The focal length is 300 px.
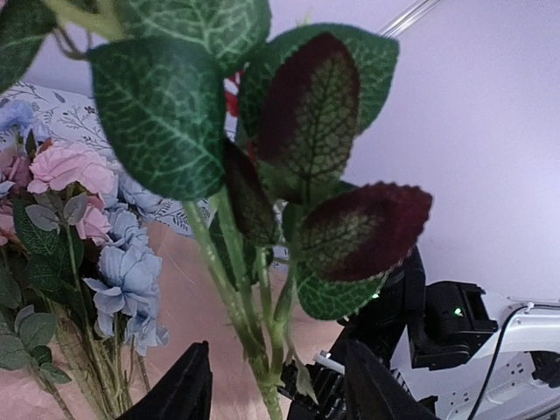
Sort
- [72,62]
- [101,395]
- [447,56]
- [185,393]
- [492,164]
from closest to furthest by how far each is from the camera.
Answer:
[185,393] → [101,395] → [72,62] → [492,164] → [447,56]

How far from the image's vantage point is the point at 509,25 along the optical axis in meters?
0.47

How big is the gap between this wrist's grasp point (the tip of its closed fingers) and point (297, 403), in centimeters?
14.3

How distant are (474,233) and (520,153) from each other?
0.21 metres

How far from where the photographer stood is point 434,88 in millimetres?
603

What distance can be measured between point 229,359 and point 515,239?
0.61 metres

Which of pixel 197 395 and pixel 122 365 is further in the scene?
pixel 122 365

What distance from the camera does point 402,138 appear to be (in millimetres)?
652

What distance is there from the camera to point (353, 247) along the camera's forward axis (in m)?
0.08

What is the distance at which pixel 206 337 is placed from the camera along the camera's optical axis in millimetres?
336

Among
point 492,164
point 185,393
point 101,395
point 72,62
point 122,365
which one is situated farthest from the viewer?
point 492,164

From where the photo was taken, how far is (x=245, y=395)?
0.29 m

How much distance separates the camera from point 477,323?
218 millimetres

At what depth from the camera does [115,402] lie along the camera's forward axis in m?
0.20

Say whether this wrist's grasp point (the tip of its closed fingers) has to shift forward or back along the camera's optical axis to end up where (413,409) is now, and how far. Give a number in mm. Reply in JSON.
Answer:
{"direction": "back", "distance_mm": 40}

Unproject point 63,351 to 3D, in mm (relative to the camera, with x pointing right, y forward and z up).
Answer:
(-202, 209, -137)

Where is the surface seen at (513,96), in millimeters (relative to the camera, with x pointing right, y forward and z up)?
(528, 492, 245)

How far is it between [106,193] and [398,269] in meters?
0.25

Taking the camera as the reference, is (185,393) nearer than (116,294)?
Yes

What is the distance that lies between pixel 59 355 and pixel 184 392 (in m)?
0.24

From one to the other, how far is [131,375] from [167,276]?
139mm

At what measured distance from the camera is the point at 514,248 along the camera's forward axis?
0.50 meters

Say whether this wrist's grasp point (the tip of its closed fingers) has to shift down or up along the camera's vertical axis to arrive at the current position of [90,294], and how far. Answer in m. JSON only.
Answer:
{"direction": "down", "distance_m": 0.021}

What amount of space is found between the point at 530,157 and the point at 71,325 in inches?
31.90

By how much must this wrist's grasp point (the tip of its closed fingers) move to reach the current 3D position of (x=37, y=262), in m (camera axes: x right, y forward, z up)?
(-0.181, 0.078, 0.009)

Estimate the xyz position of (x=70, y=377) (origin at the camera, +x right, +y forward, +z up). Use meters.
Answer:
(-0.193, 0.200, -0.160)

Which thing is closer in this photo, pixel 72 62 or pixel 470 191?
pixel 72 62
